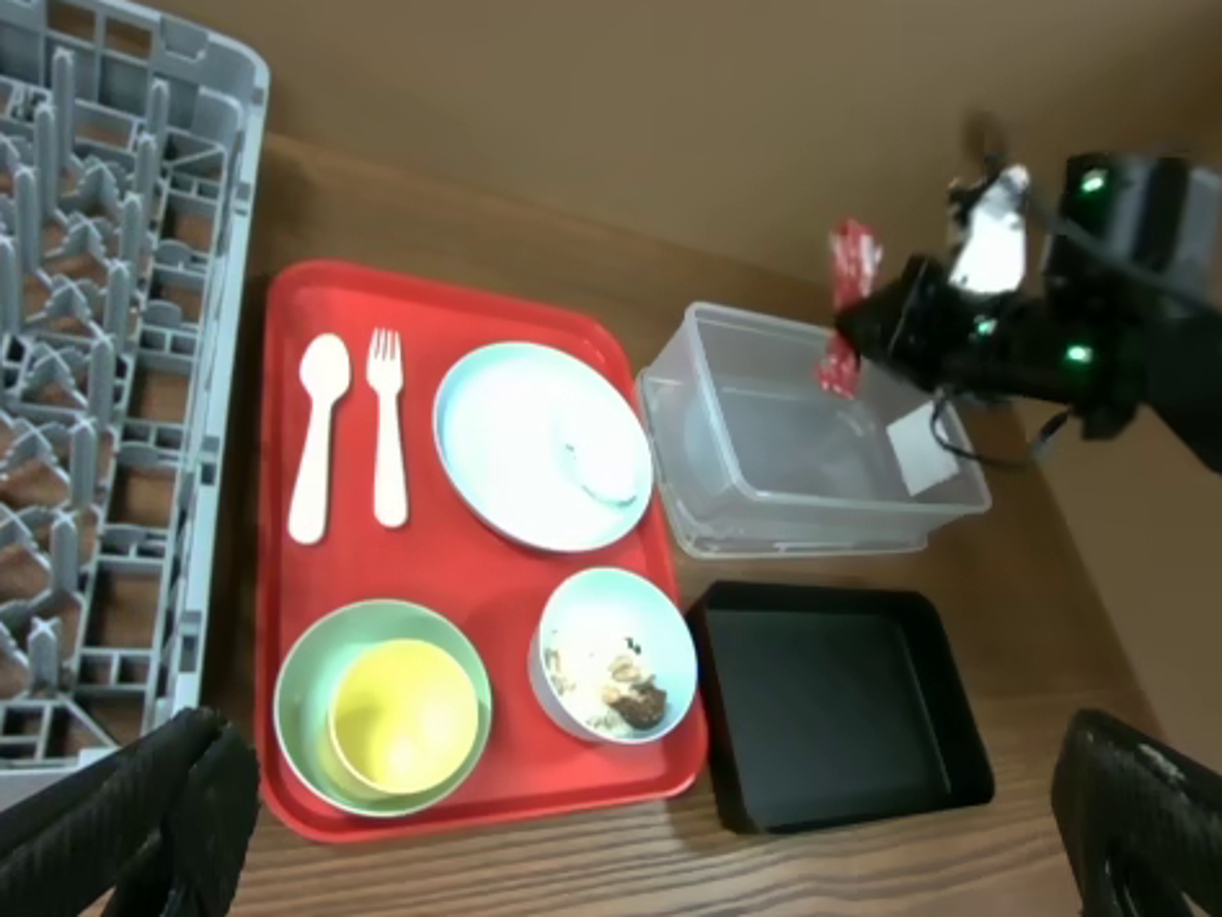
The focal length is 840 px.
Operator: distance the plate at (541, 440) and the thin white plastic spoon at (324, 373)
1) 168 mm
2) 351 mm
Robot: 1
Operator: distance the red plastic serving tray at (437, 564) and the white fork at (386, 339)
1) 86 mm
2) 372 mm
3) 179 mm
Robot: 3
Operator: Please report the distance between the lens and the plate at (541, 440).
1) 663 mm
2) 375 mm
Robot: 1
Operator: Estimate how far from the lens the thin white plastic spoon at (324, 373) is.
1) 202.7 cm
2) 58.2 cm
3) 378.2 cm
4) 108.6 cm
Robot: 2
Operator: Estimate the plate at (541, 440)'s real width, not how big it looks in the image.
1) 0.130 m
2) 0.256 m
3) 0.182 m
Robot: 3
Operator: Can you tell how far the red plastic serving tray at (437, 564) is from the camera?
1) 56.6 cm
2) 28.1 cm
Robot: 1
